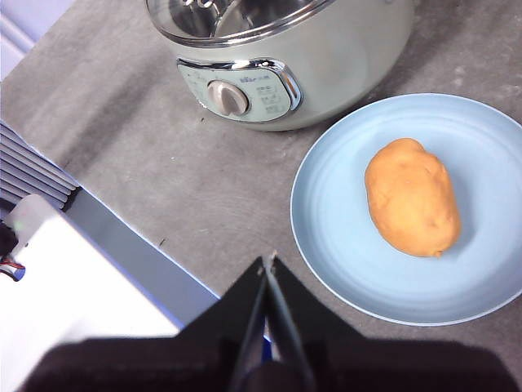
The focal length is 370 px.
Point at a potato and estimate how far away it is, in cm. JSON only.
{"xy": [411, 196], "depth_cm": 26.0}
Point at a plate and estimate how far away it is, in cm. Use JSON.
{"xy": [343, 220], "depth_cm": 33.0}
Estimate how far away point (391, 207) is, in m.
0.267
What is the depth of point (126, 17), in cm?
63.0
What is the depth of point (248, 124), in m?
0.369
